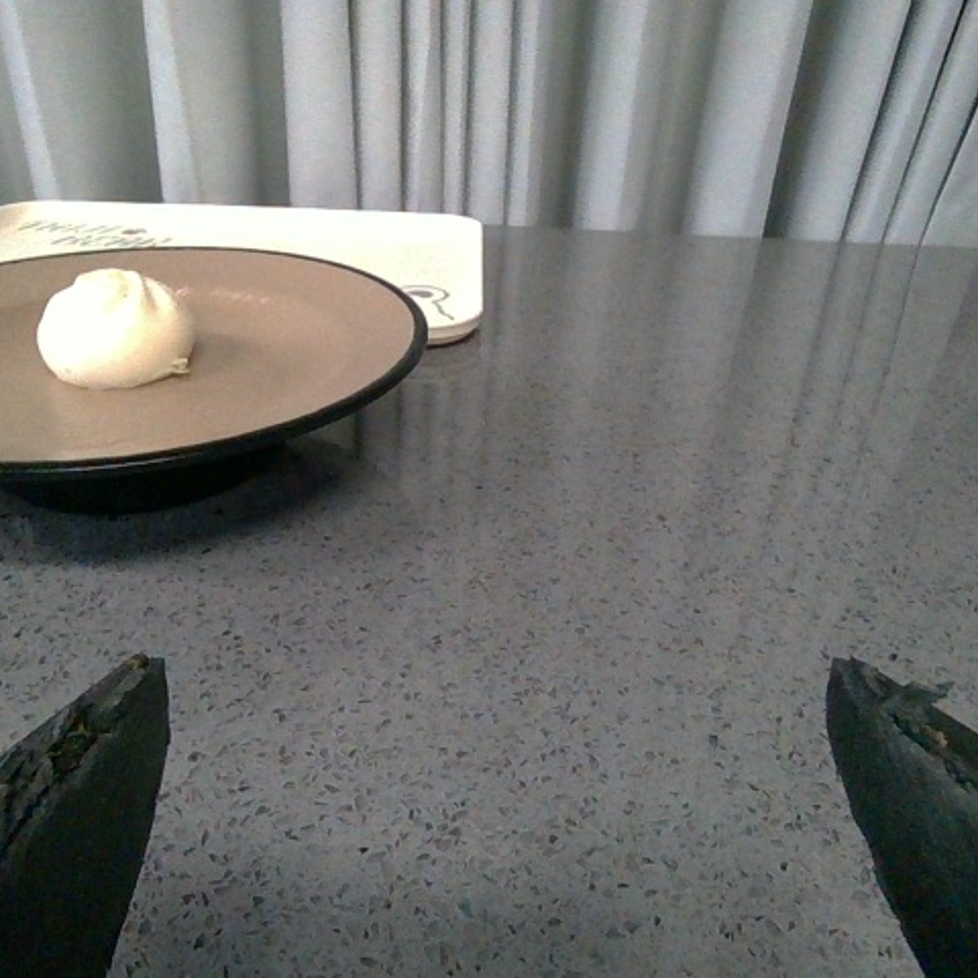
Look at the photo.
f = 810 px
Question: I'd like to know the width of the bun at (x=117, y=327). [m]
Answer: Roughly 0.057 m

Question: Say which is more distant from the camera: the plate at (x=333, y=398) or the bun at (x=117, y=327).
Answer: The bun

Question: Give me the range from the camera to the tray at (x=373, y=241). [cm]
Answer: Roughly 59.7 cm

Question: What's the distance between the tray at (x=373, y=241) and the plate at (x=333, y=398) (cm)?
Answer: Roughly 38.9 cm

